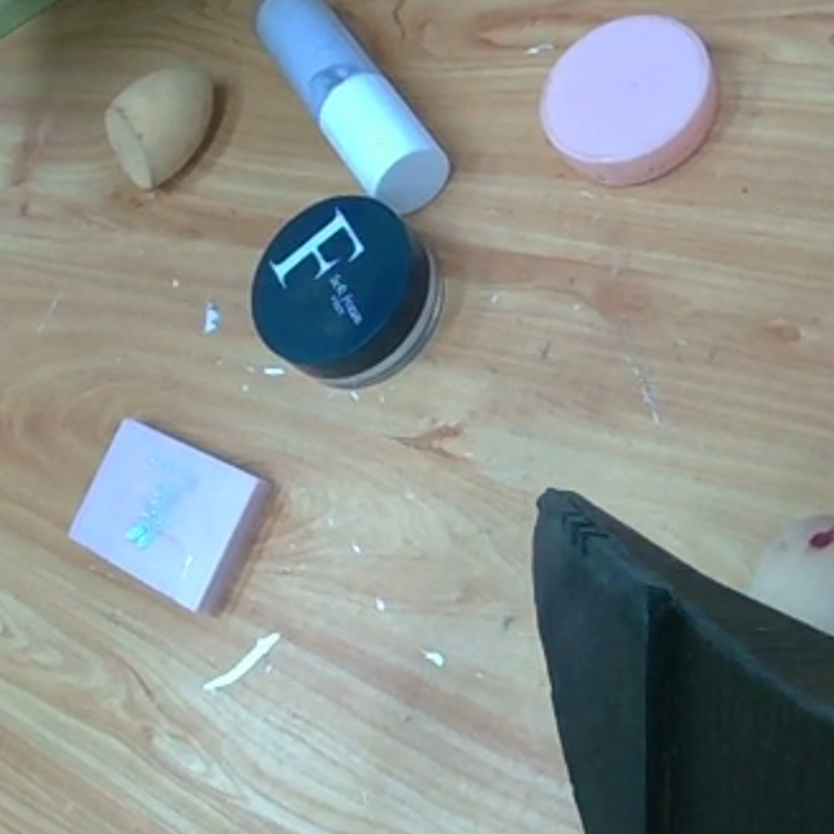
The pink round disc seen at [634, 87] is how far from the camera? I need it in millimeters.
347 millimeters

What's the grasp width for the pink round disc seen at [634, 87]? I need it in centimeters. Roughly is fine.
5 centimeters

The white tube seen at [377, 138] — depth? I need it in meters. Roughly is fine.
0.38 meters

